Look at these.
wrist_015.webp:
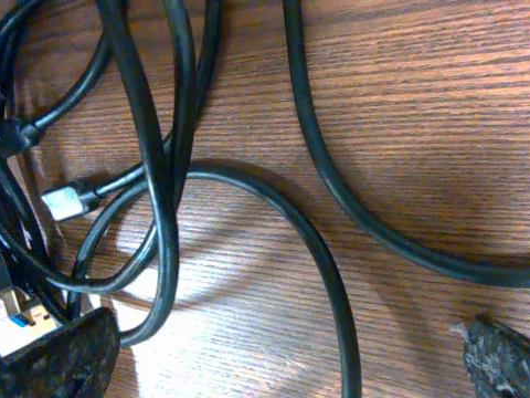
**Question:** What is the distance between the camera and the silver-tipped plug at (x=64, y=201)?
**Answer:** 6.5 inches

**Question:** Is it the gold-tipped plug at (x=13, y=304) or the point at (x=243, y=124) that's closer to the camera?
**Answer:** The point at (x=243, y=124)

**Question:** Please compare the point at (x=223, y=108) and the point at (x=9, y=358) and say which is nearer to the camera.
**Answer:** The point at (x=9, y=358)

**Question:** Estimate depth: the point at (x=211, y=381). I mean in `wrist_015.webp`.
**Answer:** 5.5 inches

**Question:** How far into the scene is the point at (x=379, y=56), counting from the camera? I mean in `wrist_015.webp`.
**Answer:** 4.1 inches

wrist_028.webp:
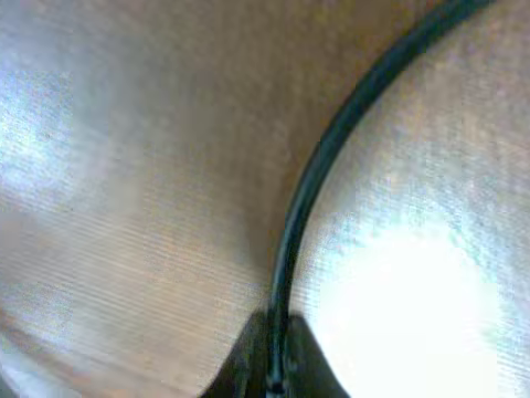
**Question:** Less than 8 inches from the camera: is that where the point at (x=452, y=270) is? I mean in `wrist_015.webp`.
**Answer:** Yes

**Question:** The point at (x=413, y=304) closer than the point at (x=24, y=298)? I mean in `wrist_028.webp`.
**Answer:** Yes

